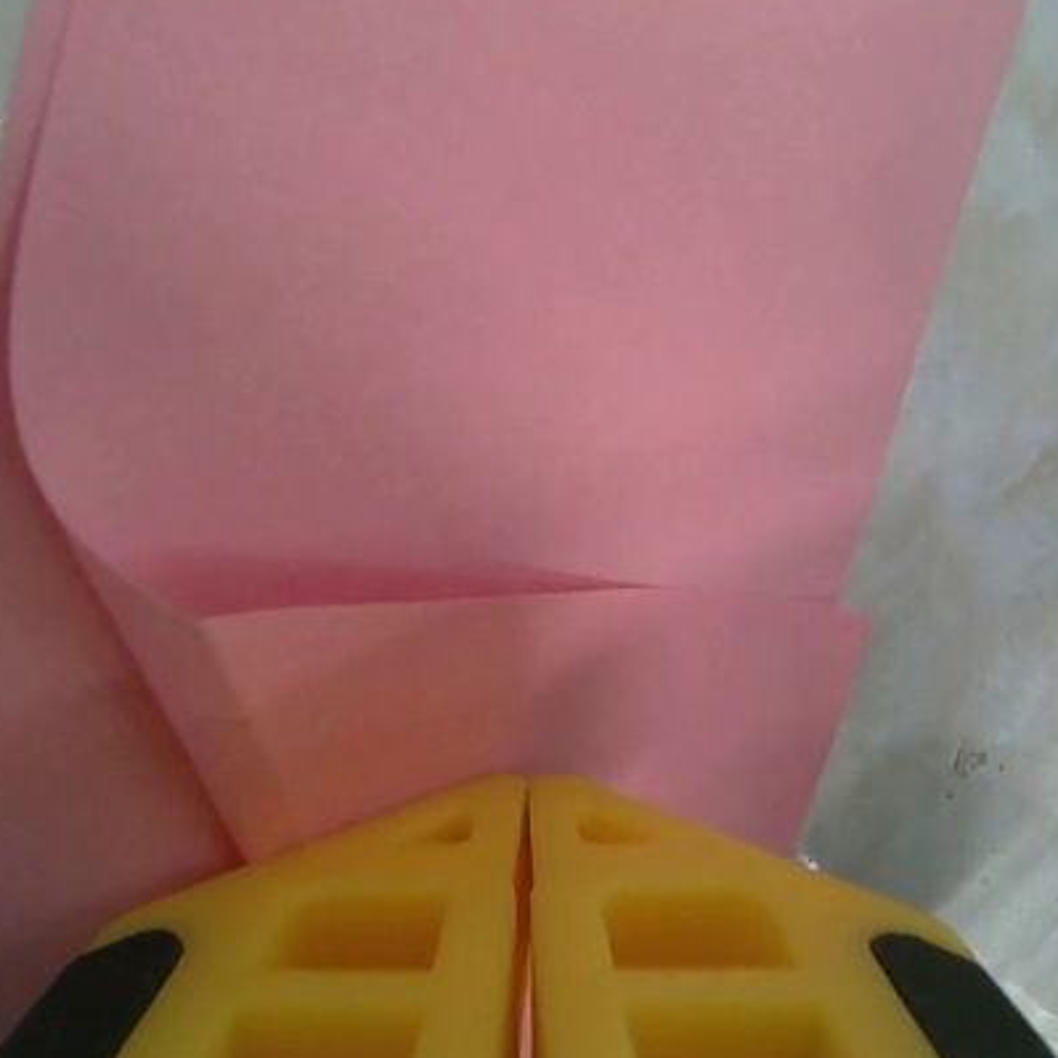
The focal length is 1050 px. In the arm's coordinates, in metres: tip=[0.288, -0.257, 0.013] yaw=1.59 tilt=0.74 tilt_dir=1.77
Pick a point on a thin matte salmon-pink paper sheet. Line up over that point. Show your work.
Thin matte salmon-pink paper sheet: pixel (483, 176)
Spot straight below the gripper: (517, 818)
Offset right in the picture ≈ -0.003 m
Offset up in the picture ≈ 0.057 m
Picture right, in the arm's axes = (cos(yaw), sin(yaw)) = (cos(1.59), sin(1.59)) = (-0.019, 1.000)
Picture up, in the arm's axes = (-sin(yaw), cos(yaw)) = (-1.000, -0.019)
Move = offset right · picture right + offset up · picture up = -0.003 · (-0.019, 1.000) + 0.057 · (-1.000, -0.019) = (-0.057, -0.004) m
Target = tip + move = (0.288, -0.257) + (-0.057, -0.004) = (0.231, -0.261) m
Distance to move = √((-0.057)² + (-0.004)²) = 0.057 m
Already lined up (within 0.02 m)? 0.057 ≥ 0.02, so no
